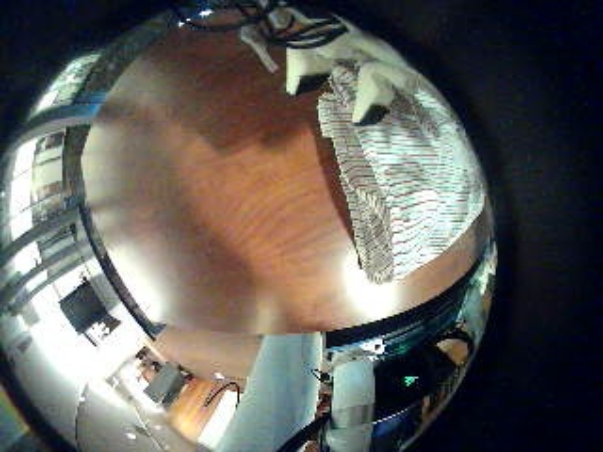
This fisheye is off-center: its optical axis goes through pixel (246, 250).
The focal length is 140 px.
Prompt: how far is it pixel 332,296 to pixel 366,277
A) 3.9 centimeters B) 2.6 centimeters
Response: A

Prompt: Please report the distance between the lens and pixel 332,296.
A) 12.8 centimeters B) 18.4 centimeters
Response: A

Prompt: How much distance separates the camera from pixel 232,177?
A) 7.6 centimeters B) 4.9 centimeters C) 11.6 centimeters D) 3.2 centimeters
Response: C

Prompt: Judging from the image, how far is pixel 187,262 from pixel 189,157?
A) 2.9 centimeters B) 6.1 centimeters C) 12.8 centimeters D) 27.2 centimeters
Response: C

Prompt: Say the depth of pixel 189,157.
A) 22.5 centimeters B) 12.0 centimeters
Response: B

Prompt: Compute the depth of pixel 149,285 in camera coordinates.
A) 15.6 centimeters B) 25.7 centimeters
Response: B

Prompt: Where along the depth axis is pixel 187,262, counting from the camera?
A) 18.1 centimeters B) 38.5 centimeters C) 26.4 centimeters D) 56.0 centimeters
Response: A

